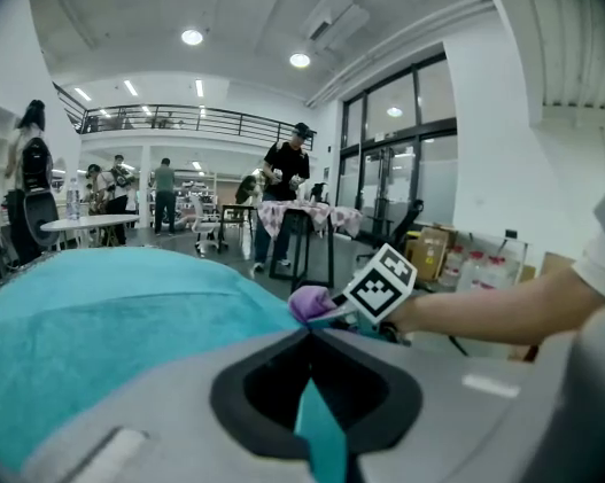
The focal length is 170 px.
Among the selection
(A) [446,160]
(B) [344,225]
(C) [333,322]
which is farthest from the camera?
(A) [446,160]

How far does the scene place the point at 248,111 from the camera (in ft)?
15.200

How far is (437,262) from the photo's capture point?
6.664 ft

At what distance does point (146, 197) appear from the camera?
370.2cm

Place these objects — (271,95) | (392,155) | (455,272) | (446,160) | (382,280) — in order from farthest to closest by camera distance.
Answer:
1. (271,95)
2. (392,155)
3. (446,160)
4. (455,272)
5. (382,280)

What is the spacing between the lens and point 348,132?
15.896 feet

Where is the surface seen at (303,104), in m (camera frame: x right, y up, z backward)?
(0.029, 4.928, -5.296)

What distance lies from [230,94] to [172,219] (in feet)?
14.125

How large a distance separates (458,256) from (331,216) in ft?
6.436

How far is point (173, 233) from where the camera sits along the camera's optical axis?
11.194ft

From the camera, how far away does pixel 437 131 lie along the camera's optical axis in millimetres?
2527

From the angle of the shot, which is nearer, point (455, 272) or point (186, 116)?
point (455, 272)

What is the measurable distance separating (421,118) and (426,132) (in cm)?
42.3

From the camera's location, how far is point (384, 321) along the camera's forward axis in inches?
9.38

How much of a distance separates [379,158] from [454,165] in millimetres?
1856

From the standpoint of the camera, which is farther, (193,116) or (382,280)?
(193,116)

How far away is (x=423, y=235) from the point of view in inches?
95.15

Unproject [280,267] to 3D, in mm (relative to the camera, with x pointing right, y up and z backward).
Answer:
(-261, -317, -2049)

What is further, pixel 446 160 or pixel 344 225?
pixel 446 160

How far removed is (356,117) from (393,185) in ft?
8.593

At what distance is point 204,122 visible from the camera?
4.168m

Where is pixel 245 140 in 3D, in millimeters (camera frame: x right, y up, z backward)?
(-1694, 2987, -4562)

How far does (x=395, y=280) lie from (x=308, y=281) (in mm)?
1502
